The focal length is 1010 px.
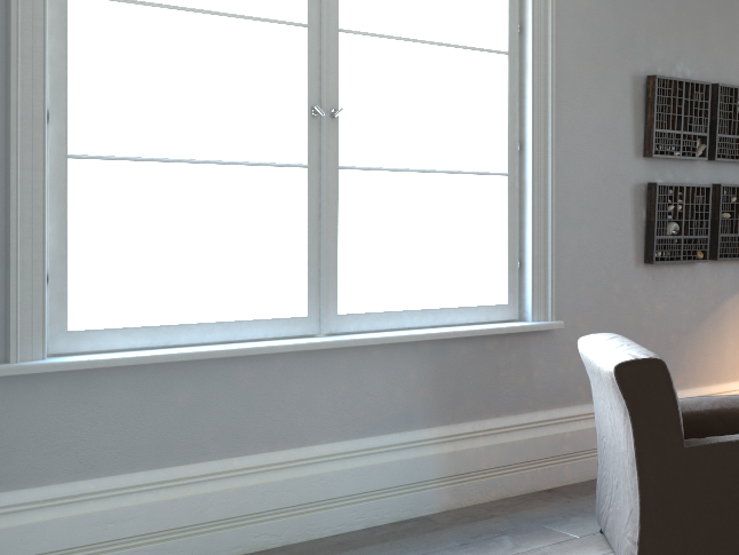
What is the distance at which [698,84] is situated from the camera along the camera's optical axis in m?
5.39

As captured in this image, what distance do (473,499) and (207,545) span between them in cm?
132

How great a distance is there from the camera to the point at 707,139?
547cm

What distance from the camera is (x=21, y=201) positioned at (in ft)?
10.6

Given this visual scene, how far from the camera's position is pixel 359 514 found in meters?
4.14

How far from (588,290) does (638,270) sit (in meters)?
0.39

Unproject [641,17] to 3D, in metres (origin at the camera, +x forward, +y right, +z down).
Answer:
(5.19, 1.38, -1.32)

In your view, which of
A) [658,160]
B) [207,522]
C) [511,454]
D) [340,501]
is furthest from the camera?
[658,160]

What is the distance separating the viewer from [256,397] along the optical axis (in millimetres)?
3864

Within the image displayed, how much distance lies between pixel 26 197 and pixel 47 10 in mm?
649

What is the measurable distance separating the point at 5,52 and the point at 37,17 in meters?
0.16

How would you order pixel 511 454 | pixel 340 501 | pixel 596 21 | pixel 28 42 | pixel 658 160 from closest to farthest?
pixel 28 42 → pixel 340 501 → pixel 511 454 → pixel 596 21 → pixel 658 160

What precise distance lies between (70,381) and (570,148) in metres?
2.66

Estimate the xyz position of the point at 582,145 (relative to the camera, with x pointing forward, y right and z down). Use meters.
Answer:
(4.96, 1.03, -0.64)

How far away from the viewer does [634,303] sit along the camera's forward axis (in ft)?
17.2

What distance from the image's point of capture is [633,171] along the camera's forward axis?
5196 millimetres

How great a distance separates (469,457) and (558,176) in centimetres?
139

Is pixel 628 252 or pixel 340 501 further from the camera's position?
pixel 628 252

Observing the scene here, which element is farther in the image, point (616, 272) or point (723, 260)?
point (723, 260)

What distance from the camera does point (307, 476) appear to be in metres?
3.97

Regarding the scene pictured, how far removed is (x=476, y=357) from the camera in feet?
15.0

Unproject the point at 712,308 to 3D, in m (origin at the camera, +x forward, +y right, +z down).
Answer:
(5.65, 1.86, 0.16)

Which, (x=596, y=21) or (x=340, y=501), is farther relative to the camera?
(x=596, y=21)
